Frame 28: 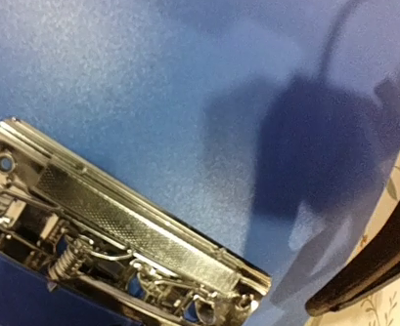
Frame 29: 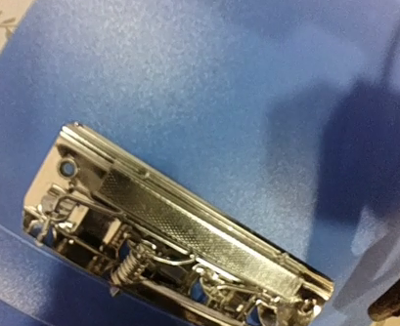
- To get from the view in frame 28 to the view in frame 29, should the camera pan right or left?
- Left.
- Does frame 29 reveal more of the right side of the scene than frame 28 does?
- No.
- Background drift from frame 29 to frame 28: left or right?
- Left.
